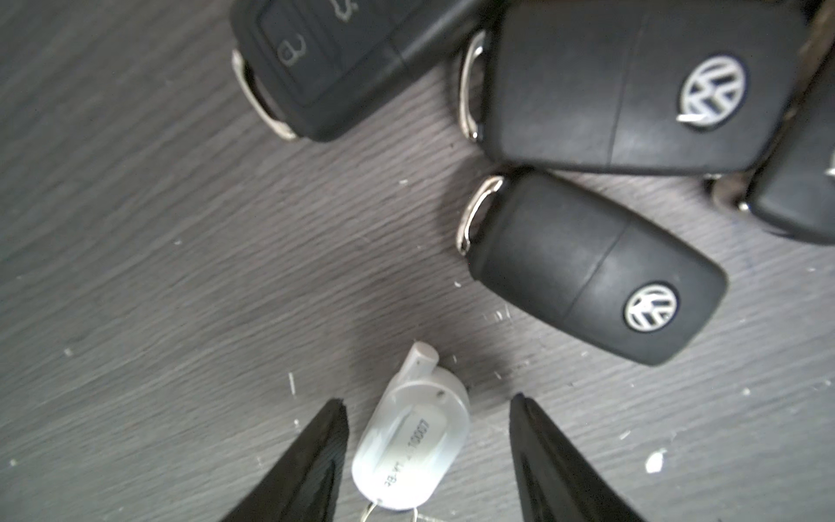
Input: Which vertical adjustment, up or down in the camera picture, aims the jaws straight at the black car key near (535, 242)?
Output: up
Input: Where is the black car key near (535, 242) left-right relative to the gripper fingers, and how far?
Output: right by 2.7 cm
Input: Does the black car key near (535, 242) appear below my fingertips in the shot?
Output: no
